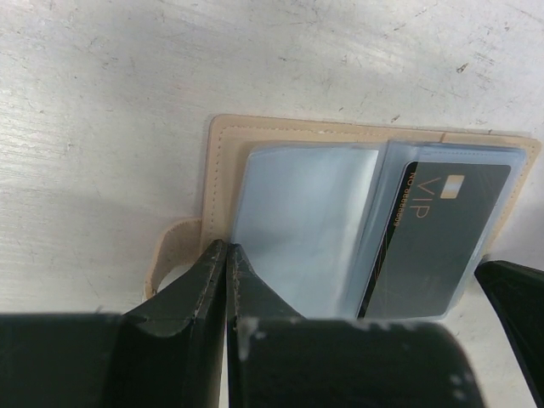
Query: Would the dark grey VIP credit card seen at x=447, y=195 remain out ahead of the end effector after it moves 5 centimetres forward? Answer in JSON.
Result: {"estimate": false}
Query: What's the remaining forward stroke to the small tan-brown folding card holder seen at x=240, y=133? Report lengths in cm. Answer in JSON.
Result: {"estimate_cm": 2.5}
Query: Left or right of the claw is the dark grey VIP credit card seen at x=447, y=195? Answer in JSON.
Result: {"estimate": "right"}
